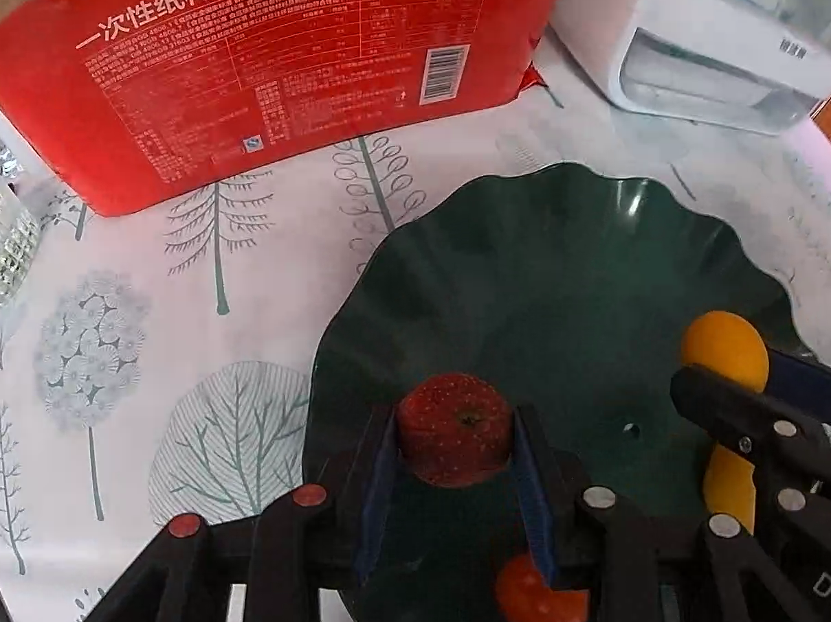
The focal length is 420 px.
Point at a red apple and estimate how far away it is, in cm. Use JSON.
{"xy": [451, 420], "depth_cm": 10.7}
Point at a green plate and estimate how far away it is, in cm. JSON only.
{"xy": [559, 283], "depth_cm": 17.9}
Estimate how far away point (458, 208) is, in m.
0.171
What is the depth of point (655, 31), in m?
0.179
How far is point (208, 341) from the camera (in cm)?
16.3
